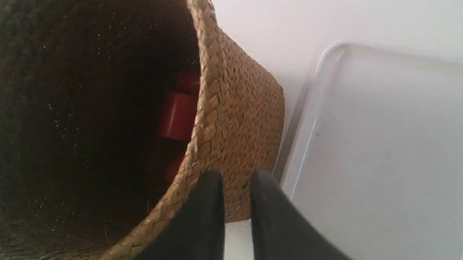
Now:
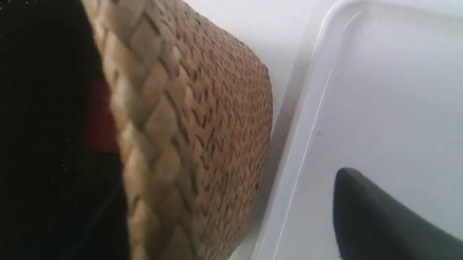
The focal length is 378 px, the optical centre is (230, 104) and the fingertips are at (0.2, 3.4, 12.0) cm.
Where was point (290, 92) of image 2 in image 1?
[298, 107]
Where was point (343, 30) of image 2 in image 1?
[332, 64]
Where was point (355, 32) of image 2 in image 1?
[340, 65]
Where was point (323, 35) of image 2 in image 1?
[320, 67]
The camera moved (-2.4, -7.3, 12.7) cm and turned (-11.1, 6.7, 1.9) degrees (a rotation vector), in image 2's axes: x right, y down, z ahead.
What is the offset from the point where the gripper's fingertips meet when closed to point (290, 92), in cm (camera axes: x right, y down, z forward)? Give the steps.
Match in image 1: (298, 107)
Lens distortion: small
Corrected for the turn = (298, 107) rotated by (11.1, -6.7, -1.9) degrees = (253, 32)
Parallax in y = 32 - 92 = -60 px
Pixels from centre = 32 - 104 = -72 px
Depth = (focal length · move down - pixels from centre · move ahead) / parallax = (378 · (-7.3) - (-72) · 12.7) / (-60) = (-2759.4 - (-914.4)) / (-60) = -1845 / (-60) = 30.8 cm
Right of the camera = (x - centre x) · depth / focal length = (290 - 230) · 30.8 / 378 = 4.9 cm
Down from the camera = (y - centre y) · depth / focal length = (92 - 104) · 30.8 / 378 = -1.0 cm
Offset = (right, down, depth) - fingertips = (4.9, -1.0, 30.8) - (0.2, 3.4, 12.0) = (4.7, -4.4, 18.8) cm
Would the fingertips close on that exact spot? no
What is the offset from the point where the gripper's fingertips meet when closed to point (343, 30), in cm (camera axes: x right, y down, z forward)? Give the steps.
Match in image 1: (332, 64)
Lens distortion: small
Corrected for the turn = (332, 64) rotated by (11.1, -6.7, -1.9) degrees = (286, -13)
Parallax in x = 286 - 343 = -57 px
Pixels from centre = 286 - 230 = 56 px
Depth = (focal length · move right - pixels from centre · move ahead) / parallax = (378 · (-2.4) - 56 · 12.7) / (-57) = (-907.2 - 711.2) / (-57) = -1618.4 / (-57) = 28.4 cm
Right of the camera = (x - centre x) · depth / focal length = (343 - 230) · 28.4 / 378 = 8.5 cm
Down from the camera = (y - centre y) · depth / focal length = (30 - 104) · 28.4 / 378 = -5.6 cm
Offset = (right, down, depth) - fingertips = (8.5, -5.6, 28.4) - (0.2, 3.4, 12.0) = (8.3, -9.0, 16.4) cm
Would the fingertips close on that exact spot? no
